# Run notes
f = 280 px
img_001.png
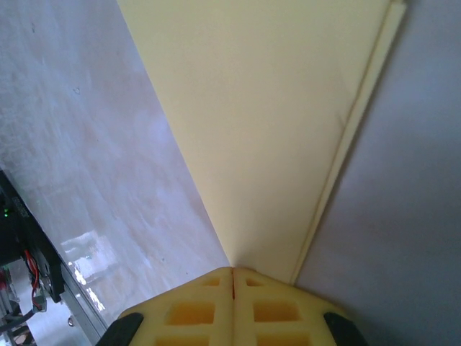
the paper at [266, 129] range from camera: 7.1 centimeters
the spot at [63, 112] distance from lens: 16.2 centimeters
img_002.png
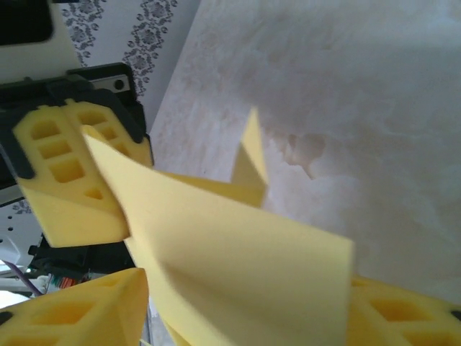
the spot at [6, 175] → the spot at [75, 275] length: 34.6 centimeters
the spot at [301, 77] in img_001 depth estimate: 6.1 centimeters
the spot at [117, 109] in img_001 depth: 11.9 centimeters
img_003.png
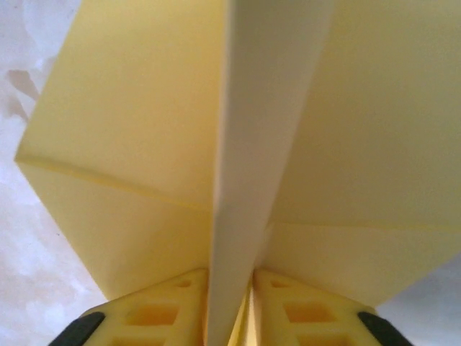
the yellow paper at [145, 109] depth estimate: 8.7 centimeters
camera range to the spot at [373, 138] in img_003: 7.6 centimeters
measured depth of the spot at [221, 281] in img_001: 8.0 centimeters
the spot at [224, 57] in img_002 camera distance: 37.6 centimeters
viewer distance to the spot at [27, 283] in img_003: 12.3 centimeters
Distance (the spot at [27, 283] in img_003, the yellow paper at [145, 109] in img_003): 10.0 centimeters
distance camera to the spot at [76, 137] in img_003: 9.2 centimeters
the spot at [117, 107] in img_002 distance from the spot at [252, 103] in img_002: 16.5 centimeters
